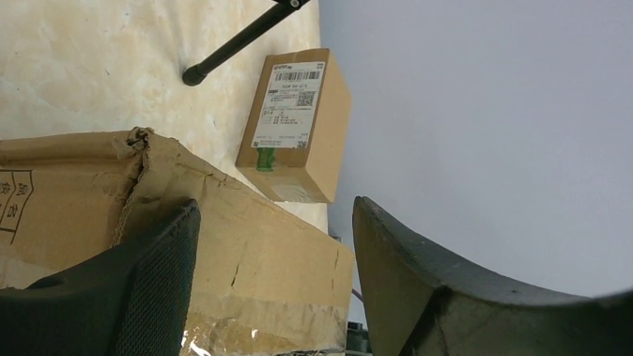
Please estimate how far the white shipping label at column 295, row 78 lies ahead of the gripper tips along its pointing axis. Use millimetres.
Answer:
About 342 mm.
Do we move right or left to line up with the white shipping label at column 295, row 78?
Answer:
Right.
